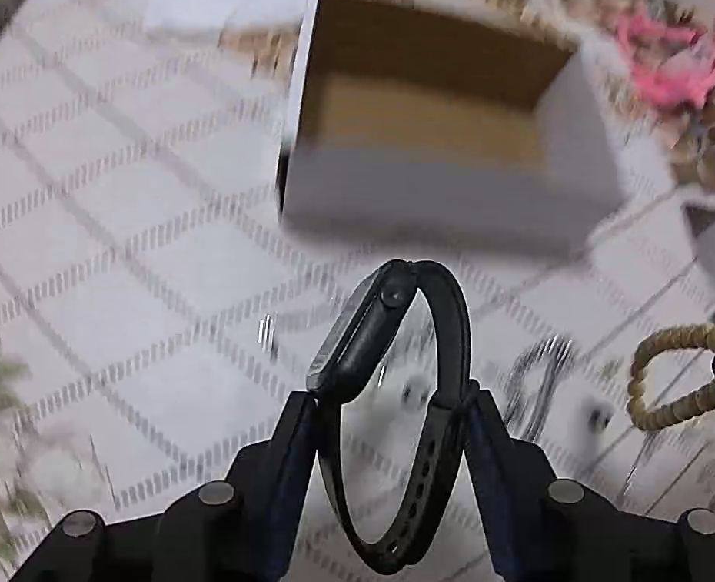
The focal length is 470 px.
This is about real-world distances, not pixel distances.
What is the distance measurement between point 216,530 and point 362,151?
157 mm

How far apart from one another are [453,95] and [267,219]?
160 mm

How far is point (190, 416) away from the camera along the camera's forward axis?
21.2 centimetres

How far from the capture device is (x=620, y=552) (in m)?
0.060

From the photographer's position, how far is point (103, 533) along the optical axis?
7.0 centimetres

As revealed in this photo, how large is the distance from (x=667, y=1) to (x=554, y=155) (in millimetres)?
880

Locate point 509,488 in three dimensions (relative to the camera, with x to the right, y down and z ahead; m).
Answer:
(0.029, 0.039, 0.084)

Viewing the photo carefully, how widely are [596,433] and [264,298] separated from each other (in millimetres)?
207

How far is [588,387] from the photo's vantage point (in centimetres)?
25.6

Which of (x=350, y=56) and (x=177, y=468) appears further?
(x=350, y=56)

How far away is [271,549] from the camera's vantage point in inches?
2.87

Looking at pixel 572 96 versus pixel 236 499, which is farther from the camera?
pixel 572 96

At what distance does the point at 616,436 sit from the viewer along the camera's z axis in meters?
0.250

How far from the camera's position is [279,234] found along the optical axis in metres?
0.250

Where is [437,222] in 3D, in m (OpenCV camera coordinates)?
(0.044, -0.038, 0.256)

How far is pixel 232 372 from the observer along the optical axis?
0.222 metres
